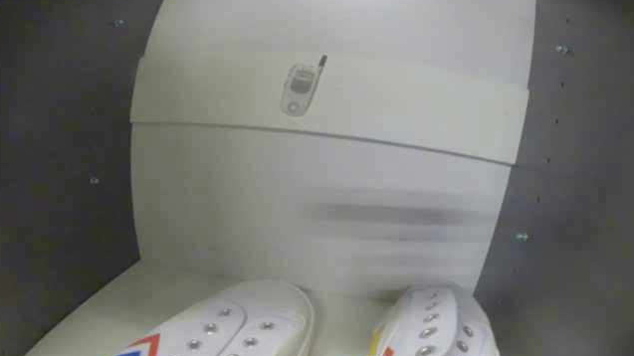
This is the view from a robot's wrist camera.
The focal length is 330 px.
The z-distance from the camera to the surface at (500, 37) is 213 mm.
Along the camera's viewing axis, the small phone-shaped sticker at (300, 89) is 248 mm out.
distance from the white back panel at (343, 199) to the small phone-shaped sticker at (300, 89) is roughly 106 mm
